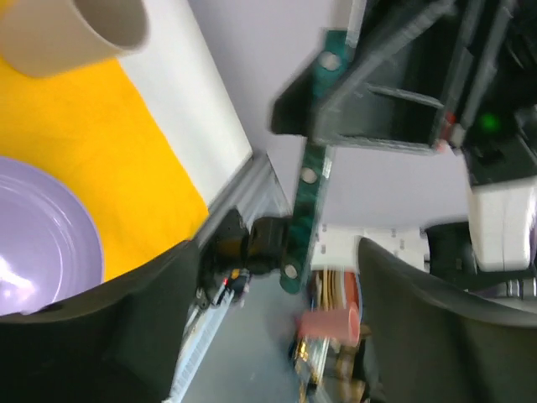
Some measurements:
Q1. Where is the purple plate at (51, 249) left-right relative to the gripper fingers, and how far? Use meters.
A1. Left 0.22m.

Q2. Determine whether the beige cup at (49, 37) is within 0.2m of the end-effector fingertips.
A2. Nope.

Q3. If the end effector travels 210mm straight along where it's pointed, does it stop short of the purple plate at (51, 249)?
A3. Nope.

